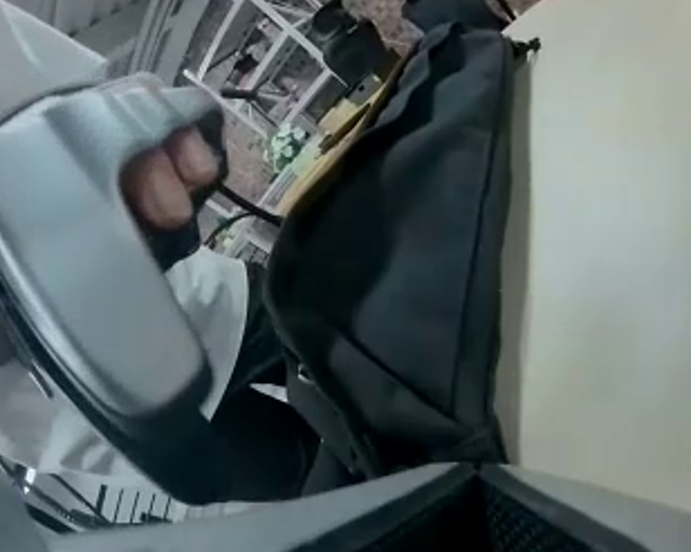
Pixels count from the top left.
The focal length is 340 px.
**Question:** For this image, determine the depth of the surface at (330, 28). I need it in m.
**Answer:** The surface at (330, 28) sits about 1.949 m away.

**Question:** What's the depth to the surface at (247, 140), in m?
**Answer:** Roughly 3.379 m from the viewpoint.

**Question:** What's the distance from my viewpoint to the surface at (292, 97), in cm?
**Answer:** It's about 316.5 cm away.

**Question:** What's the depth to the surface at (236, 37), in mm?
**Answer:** It's 2862 mm away.

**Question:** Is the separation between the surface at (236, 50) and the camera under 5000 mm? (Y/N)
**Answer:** Y

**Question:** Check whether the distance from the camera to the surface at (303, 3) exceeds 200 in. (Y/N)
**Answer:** N

